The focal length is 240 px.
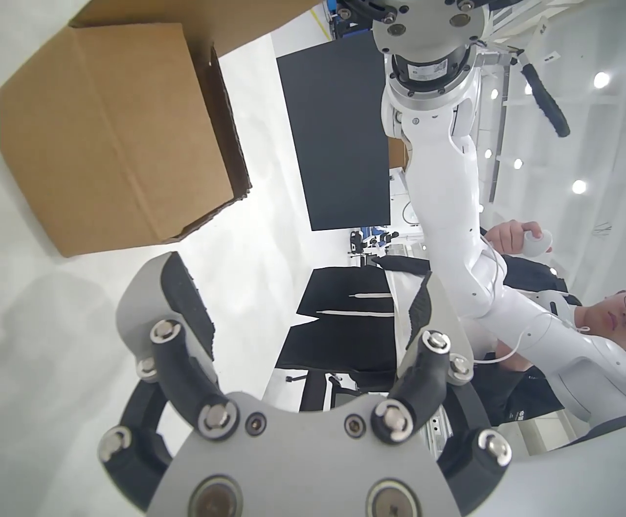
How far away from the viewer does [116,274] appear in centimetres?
14.9

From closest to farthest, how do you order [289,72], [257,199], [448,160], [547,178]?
[448,160], [257,199], [289,72], [547,178]

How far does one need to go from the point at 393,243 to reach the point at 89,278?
6.150m

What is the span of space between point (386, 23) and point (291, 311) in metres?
0.391

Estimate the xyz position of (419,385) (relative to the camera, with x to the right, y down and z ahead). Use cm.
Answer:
(3.3, 3.6, 6.7)

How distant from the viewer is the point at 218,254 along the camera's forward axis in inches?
9.82

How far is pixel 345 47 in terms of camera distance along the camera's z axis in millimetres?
799

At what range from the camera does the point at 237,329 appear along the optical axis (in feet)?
0.895

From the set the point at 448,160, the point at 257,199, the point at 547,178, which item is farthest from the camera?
the point at 547,178

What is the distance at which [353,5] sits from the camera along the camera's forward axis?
12.5 centimetres

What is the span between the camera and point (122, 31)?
0.225 feet

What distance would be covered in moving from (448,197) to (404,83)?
0.495ft

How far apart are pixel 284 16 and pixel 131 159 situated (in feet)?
0.312

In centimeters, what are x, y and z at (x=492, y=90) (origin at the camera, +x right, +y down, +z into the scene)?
(456.5, -418.9, 528.8)

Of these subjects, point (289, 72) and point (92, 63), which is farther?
point (289, 72)

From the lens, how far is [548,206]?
4.883 m

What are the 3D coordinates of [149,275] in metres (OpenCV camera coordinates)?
(-0.057, 0.005, 0.084)

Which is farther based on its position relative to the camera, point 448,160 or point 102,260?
point 448,160

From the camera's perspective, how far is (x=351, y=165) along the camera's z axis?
999 mm

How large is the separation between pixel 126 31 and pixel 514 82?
789.8 cm

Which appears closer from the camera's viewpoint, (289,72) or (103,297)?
(103,297)

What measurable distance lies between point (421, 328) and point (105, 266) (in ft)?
0.592

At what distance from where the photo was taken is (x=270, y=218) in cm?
37.2
